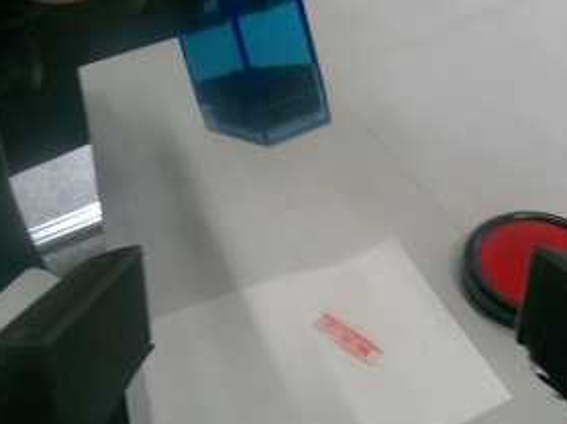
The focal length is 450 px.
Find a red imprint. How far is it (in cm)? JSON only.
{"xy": [347, 337], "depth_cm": 22.0}
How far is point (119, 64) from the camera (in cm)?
44.2
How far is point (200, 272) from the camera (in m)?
0.260
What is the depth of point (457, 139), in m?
0.300
